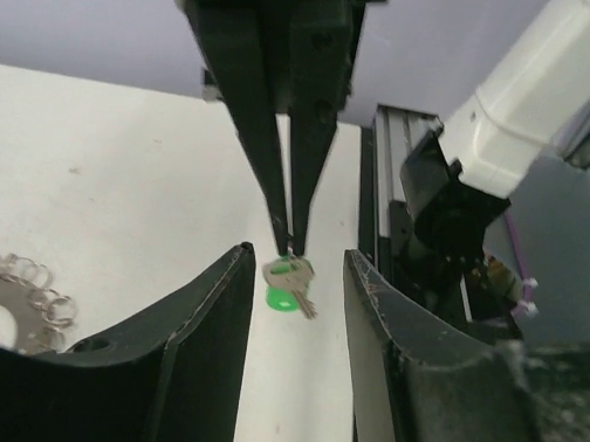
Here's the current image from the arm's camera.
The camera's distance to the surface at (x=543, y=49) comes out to 11 inches.
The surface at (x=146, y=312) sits 4 inches from the camera.
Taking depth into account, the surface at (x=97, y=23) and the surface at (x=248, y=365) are 21 inches apart.
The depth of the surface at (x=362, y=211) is 21 inches.
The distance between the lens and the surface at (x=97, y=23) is 25 inches.
